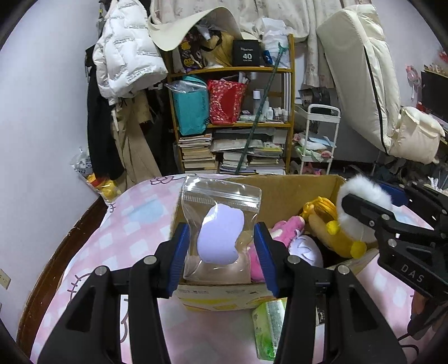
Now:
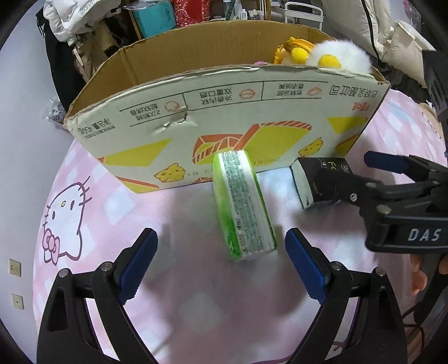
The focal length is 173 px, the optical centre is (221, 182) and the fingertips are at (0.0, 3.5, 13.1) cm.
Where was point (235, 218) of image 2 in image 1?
[274, 341]
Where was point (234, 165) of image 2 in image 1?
[275, 310]
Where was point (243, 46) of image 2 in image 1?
[286, 199]
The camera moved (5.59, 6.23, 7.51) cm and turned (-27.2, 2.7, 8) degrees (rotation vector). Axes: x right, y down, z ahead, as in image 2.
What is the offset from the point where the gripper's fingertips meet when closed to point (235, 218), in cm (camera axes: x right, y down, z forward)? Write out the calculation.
In image 1: (274, 341)
Lens distortion: too large to triangulate
Depth by eye: about 10.2 cm
Right of the camera = (x - centre x) * depth / focal length = (235 - 221) * 10.2 / 173 = 0.8 cm
Down from the camera = (y - centre y) * depth / focal length = (218 - 182) * 10.2 / 173 = 2.1 cm
From the fingertips = (right, down, depth) - fingertips = (0.8, 2.1, 10.2) - (0.0, 3.5, 13.1) = (0.8, -1.4, -2.9) cm
Between the fingers? no
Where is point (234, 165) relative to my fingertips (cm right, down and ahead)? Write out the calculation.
In image 1: (275, 310)
Lens distortion: too large to triangulate
Depth by eye: about 11.9 cm
Right of the camera = (x - centre x) * depth / focal length = (234 - 221) * 11.9 / 173 = 0.9 cm
Down from the camera = (y - centre y) * depth / focal length = (165 - 182) * 11.9 / 173 = -1.2 cm
From the fingertips = (right, down, depth) - fingertips = (0.9, -1.2, 11.9) - (0.0, 3.5, 13.1) = (0.9, -4.7, -1.2) cm
Between the fingers? no
